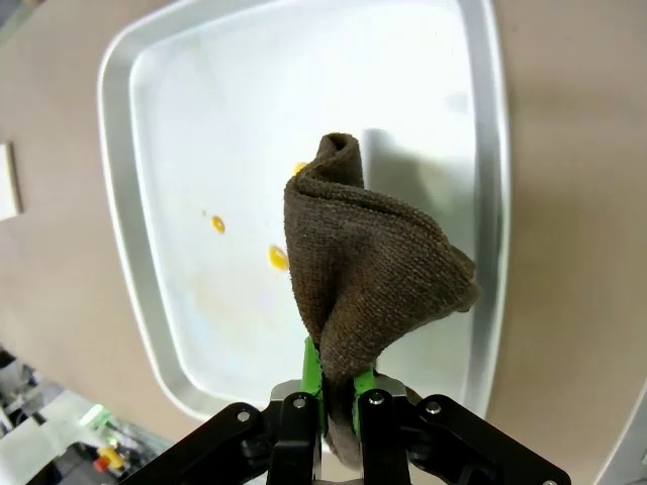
| est. distance pixel x=326, y=189 to pixel x=153, y=336 (centimeters) | 27.7 |
| pixel x=176, y=84 minus pixel x=379, y=125 depth (centimeters) | 4.0 |
| depth reading for pixel x=373, y=70 (centimeters) | 20.1 |
